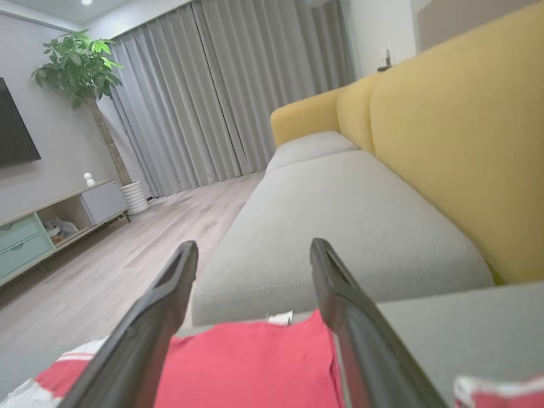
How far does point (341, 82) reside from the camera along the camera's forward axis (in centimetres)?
329.6

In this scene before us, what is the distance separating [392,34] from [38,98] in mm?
3021

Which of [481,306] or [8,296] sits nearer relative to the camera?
[481,306]

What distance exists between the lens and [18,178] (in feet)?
7.04

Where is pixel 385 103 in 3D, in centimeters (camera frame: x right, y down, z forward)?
(41.7, -36.9, 108.9)

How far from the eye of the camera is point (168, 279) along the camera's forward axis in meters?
0.09

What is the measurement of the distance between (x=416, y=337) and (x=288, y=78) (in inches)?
134.66

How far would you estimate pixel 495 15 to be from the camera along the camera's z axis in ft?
2.89

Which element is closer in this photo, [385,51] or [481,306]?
[481,306]

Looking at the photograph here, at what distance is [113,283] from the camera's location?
151.0 cm

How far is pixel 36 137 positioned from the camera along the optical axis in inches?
94.19

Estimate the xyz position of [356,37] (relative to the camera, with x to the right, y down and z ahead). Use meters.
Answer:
(0.771, -1.523, 2.719)

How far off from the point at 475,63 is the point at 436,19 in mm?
977

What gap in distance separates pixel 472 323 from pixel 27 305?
84.84 inches

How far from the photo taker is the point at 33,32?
2626 millimetres

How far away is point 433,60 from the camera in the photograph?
72.9cm

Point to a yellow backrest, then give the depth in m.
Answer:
[482,142], 0.504 m

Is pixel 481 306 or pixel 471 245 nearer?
pixel 481 306

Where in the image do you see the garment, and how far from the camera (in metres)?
(250,362), 0.293 metres
